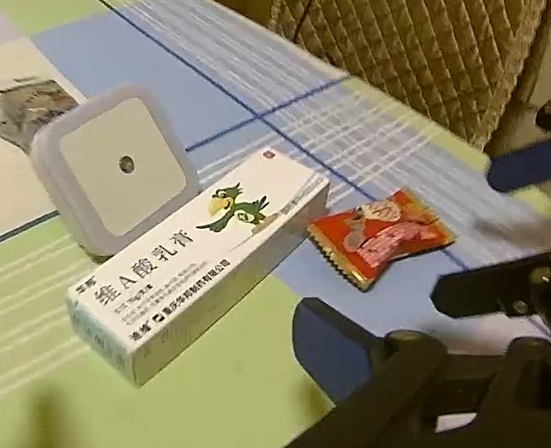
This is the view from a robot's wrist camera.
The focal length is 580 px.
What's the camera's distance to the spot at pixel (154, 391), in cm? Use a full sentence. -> Seen from the camera, the spot at pixel (154, 391) lies at a depth of 21.2 cm.
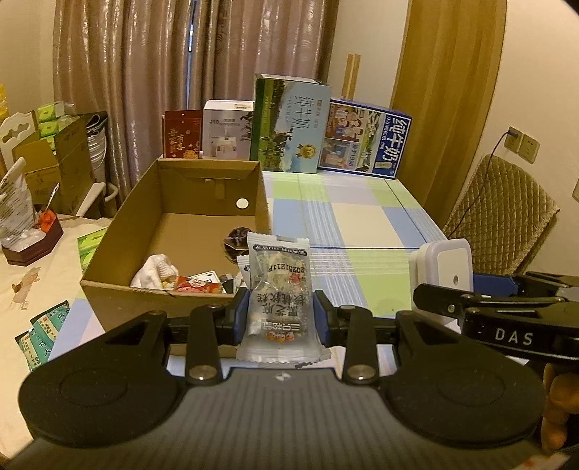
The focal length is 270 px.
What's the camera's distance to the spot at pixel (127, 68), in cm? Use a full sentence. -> Seen from the camera, the spot at pixel (127, 68) lies at a depth of 121.2 cm.
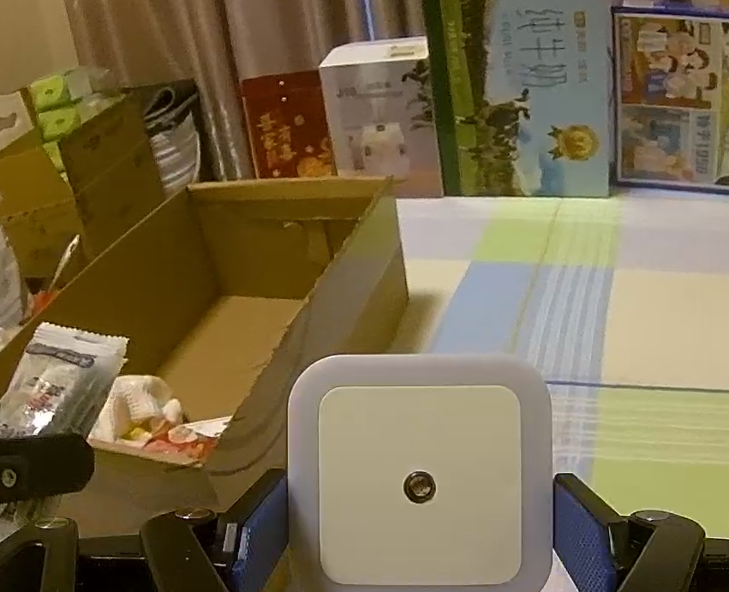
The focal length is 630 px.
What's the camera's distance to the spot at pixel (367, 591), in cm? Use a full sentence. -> Seen from the camera, the spot at pixel (367, 591) lies at a depth of 12.7 cm.
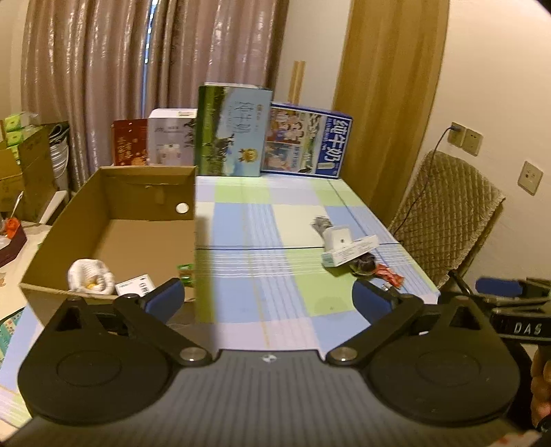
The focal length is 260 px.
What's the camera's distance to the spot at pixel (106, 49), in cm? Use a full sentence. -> Seen from the camera, the spot at pixel (106, 49) lies at a depth of 108.2 cm.
